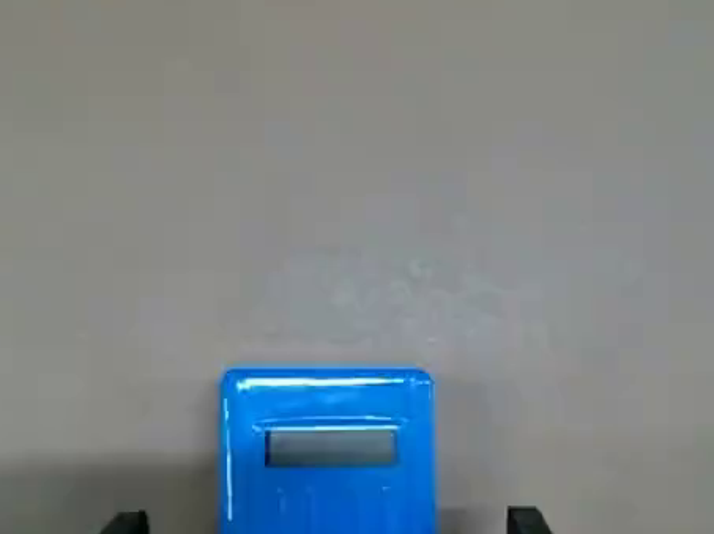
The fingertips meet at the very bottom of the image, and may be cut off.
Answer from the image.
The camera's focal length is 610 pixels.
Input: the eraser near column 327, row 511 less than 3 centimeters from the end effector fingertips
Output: yes
